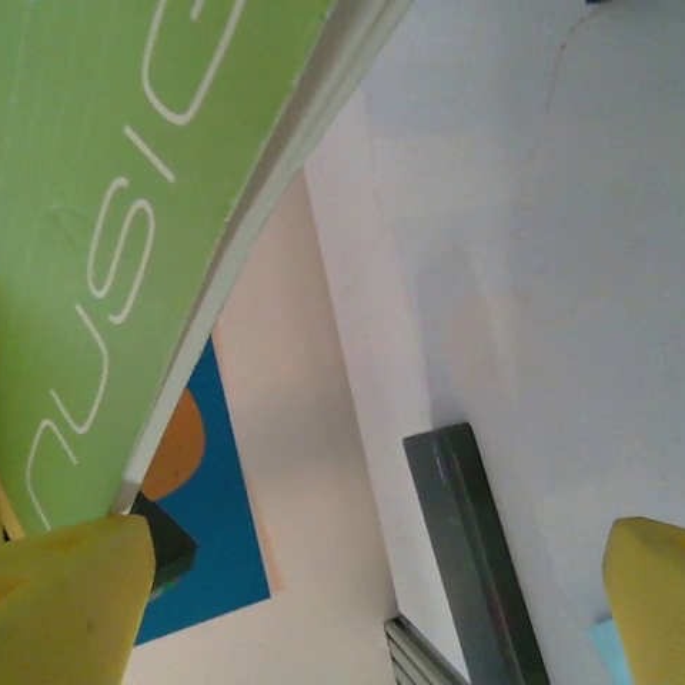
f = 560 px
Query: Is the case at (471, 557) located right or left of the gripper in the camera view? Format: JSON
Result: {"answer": "right"}
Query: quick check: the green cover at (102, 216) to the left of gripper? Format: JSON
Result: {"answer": true}
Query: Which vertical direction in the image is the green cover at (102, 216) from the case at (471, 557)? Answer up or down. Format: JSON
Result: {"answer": "up"}
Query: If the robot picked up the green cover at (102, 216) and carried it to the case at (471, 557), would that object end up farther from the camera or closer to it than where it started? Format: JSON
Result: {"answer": "farther"}
